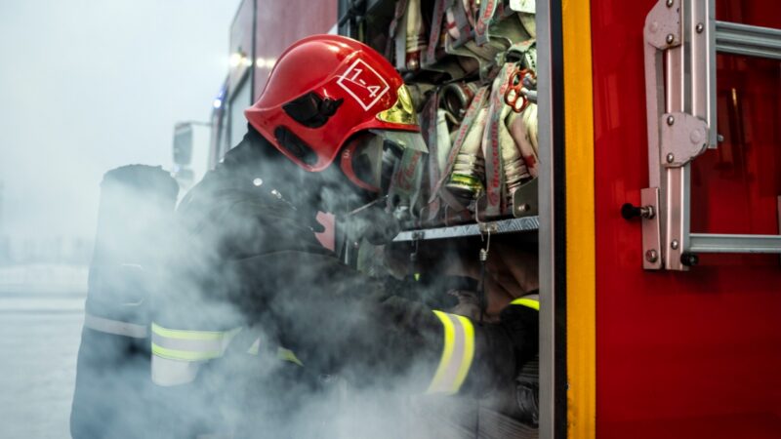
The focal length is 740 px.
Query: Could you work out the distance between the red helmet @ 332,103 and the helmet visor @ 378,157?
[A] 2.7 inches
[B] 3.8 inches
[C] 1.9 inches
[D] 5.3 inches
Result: D
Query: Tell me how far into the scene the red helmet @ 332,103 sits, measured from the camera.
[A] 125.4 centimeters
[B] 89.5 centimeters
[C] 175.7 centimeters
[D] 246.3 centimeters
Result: A
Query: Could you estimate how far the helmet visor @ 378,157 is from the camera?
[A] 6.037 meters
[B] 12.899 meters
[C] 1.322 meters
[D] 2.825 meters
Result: C
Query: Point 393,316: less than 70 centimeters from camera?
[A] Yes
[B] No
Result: B
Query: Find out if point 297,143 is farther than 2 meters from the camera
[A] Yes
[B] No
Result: B
